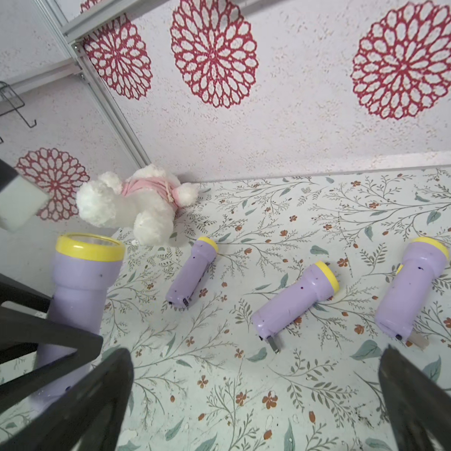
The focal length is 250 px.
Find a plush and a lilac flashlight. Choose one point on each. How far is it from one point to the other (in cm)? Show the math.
Plush: pixel (140, 202), depth ≈ 56.8 cm
Lilac flashlight: pixel (316, 285), depth ≈ 32.8 cm
Difference across the image ≈ 35.9 cm
Depth difference = 56.8 - 32.8 = 24.0 cm
Straight-line distance = √(difference across the image² + depth difference²) = √(35.9² + 24.0²) = 43.2 cm
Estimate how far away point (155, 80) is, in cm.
63.8
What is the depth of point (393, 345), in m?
0.285
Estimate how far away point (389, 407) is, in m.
0.089
